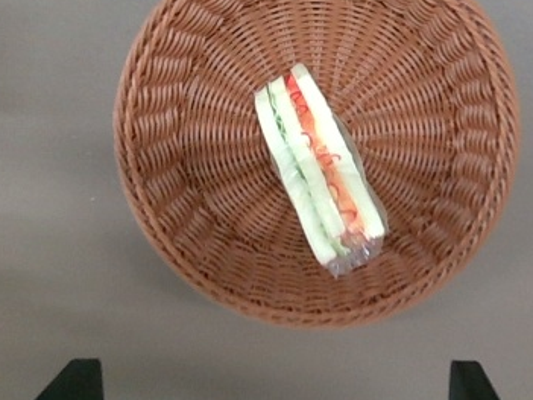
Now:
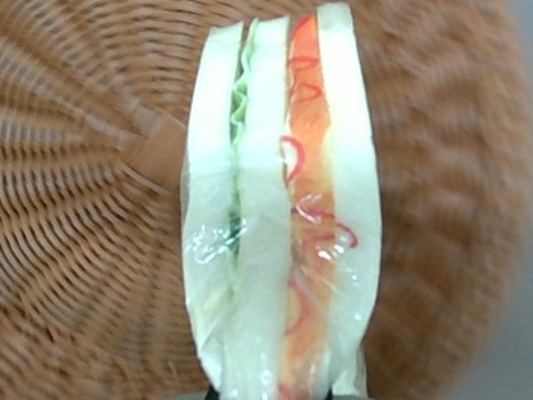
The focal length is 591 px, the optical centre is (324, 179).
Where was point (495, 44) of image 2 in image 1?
[491, 55]
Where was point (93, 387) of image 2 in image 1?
[287, 270]
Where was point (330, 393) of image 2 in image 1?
on the gripper
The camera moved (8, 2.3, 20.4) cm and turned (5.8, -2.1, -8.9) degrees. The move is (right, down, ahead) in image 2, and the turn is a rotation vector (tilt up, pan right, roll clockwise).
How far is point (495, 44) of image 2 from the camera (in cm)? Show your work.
Match in image 1: (491, 55)
Lens distortion: small
Corrected for the turn = (491, 55) rotated by (-5.8, 2.1, 8.9) degrees = (525, 144)
Disparity in y = 144 - 44 = 100 px
Pixels from centre = 144 - 179 = -35 px
Depth = (focal length · move down - pixels from centre · move ahead) / disparity = (591 · 2.3 - (-35) · 20.4) / 100 = (1359.3 - (-714)) / 100 = 2073.3 / 100 = 20.7 cm
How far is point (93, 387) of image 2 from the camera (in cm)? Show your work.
Match in image 1: (287, 270)
Lens distortion: small
Corrected for the turn = (287, 270) rotated by (-5.8, 2.1, 8.9) degrees = (290, 327)
Disparity in x = 290 - 93 = 197 px
Pixels from centre = 290 - 324 = -34 px
Depth = (focal length · move right - pixels from centre · move ahead) / disparity = (591 · 8 - (-34) · 20.4) / 197 = (4728 - (-693.6)) / 197 = 5421.6 / 197 = 27.5 cm
